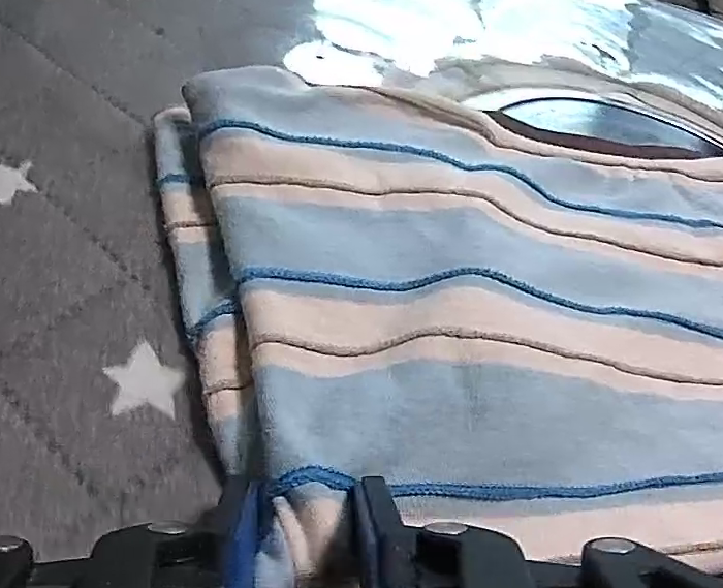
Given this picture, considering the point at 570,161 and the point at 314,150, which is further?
the point at 570,161

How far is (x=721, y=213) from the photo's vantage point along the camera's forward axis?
0.313 metres

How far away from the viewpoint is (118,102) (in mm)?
280

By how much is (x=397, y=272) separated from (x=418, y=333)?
0.075 ft

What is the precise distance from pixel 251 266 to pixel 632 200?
0.567ft

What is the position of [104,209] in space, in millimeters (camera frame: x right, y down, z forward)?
(-81, -27, 233)

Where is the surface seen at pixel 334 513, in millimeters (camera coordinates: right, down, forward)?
(-5, 43, 145)

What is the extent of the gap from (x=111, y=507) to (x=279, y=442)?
0.142 ft

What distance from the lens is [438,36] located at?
39.3 centimetres

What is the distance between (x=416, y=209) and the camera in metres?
0.233

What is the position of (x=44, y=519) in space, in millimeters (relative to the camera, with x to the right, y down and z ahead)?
(-70, 50, 154)

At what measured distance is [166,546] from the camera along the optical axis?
99mm

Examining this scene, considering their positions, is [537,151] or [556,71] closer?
[537,151]

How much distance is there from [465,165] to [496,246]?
0.043 m

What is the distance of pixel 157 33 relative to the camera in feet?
1.076

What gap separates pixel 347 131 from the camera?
252 millimetres

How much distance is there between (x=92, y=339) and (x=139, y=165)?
0.082m

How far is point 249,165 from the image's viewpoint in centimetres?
22.9

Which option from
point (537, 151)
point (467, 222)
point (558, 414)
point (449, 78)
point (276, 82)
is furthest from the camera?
point (449, 78)

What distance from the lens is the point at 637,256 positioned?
0.266 m

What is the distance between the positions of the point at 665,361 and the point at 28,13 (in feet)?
1.022

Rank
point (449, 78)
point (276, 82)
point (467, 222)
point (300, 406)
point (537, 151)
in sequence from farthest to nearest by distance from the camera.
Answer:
point (449, 78) > point (537, 151) > point (276, 82) > point (467, 222) > point (300, 406)

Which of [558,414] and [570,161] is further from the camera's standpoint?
[570,161]
